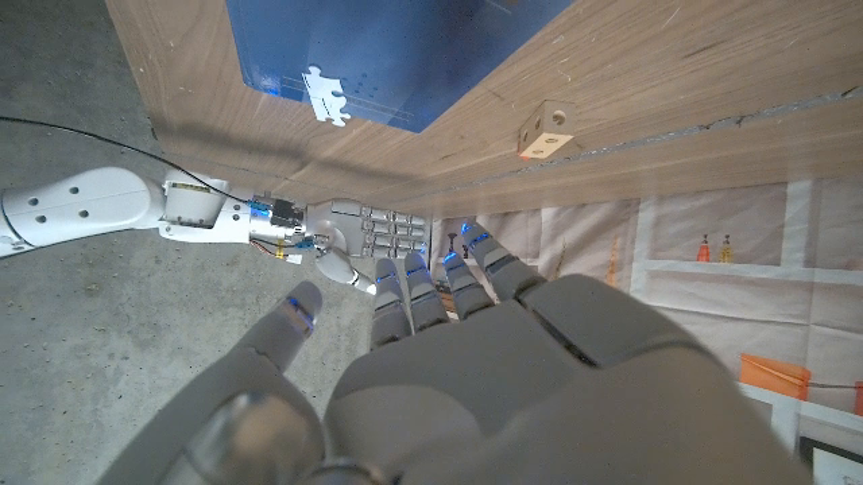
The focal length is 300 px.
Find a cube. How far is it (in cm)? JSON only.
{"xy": [548, 132], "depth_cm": 27.8}
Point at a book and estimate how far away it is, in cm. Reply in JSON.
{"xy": [391, 49], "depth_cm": 19.9}
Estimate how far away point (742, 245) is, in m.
0.447
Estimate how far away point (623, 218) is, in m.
0.579
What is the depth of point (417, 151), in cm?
43.5
